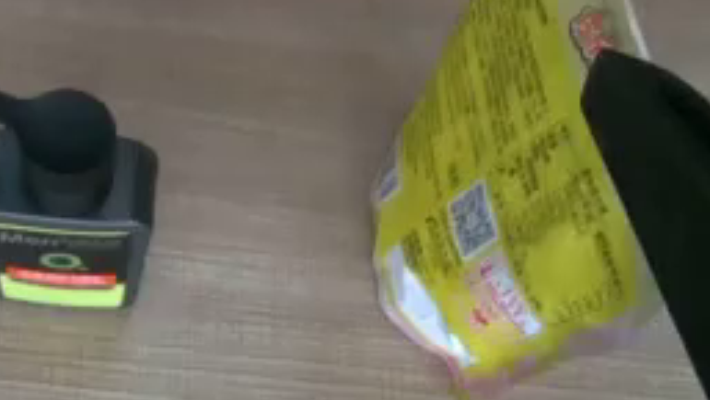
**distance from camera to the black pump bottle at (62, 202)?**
~28.6 cm.

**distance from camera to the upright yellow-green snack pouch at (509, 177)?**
~31.8 cm.

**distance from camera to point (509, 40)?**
~31.1 cm.

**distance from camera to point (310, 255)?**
~43.0 cm.

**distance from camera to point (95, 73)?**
~42.9 cm.

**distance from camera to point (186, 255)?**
~41.1 cm.

